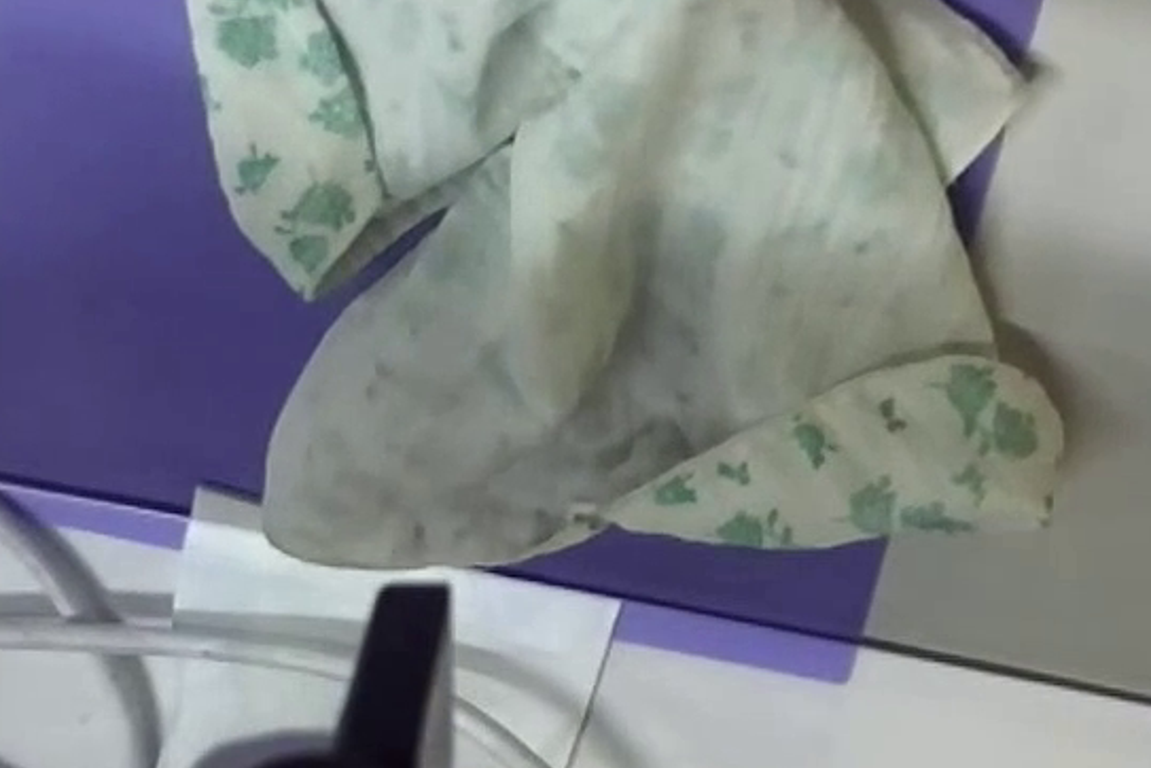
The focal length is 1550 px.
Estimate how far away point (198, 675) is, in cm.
45.9
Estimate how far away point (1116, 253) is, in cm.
39.3
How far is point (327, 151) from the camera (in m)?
0.37
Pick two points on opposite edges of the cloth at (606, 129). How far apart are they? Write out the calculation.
Real size ≈ 19.1 cm
Opposite edges: (221, 169), (1025, 86)
Size in pixels = sqrt((1025 - 221)^2 + (169 - 86)^2) = 808 px
